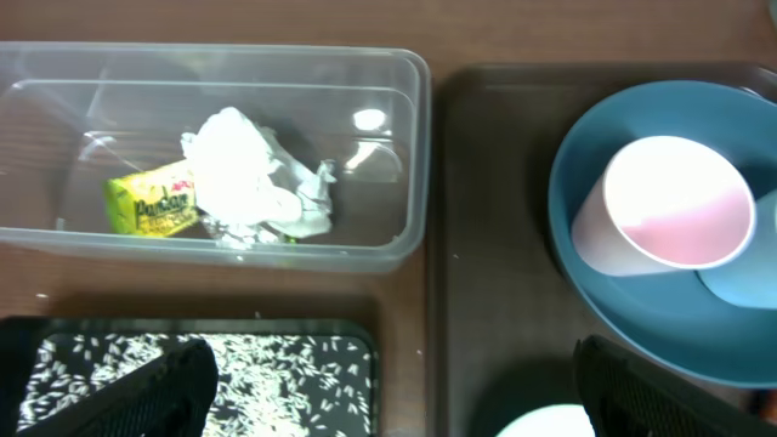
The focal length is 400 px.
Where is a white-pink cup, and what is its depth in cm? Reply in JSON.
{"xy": [664, 220], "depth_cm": 26.2}
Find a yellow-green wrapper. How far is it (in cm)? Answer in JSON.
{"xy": [149, 196], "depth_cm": 30.6}
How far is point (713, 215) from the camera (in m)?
0.223
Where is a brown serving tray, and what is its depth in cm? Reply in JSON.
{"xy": [511, 317], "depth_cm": 28.0}
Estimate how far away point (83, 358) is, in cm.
28.5
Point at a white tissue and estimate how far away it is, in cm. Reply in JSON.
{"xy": [257, 188], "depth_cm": 25.2}
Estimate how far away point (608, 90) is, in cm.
33.4
